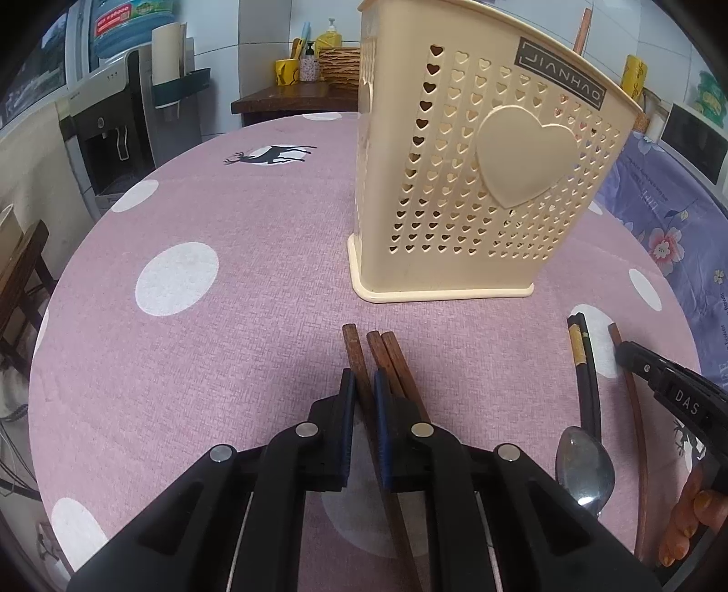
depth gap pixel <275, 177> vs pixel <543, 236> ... 4.5 inches
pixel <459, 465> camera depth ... 2.5 inches
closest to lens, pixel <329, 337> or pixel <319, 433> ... pixel <319, 433>
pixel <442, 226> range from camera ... 4.9 inches
